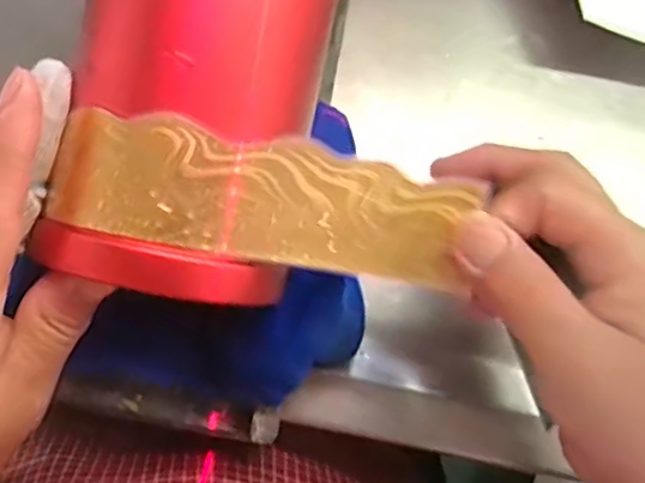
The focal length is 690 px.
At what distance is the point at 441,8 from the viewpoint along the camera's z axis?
0.364 metres

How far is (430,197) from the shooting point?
0.237 meters

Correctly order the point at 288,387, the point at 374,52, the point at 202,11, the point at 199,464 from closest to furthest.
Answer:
the point at 202,11 < the point at 288,387 < the point at 199,464 < the point at 374,52

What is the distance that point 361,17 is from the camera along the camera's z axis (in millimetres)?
351

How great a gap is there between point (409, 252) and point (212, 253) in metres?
0.070

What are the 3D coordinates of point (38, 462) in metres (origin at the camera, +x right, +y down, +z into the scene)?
(-0.130, 0.101, 0.310)

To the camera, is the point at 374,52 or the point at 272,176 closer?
the point at 272,176

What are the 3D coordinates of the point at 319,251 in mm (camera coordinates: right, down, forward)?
(-1, 3, 226)

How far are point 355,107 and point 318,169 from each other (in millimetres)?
125

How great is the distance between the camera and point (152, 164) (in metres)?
0.201

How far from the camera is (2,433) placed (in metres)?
0.222

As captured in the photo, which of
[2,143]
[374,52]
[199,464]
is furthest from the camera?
[374,52]

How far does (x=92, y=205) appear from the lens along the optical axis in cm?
20.7

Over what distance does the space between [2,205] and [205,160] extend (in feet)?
0.202

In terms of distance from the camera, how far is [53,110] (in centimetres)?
21.1

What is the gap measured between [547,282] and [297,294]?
3.63 inches

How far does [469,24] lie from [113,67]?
0.216 metres

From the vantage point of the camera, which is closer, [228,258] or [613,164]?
[228,258]

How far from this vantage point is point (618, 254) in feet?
0.727

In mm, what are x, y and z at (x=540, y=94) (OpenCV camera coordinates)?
(109, -75, 351)

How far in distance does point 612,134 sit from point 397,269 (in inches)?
6.87

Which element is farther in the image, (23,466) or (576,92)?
(576,92)

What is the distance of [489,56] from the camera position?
1.172ft
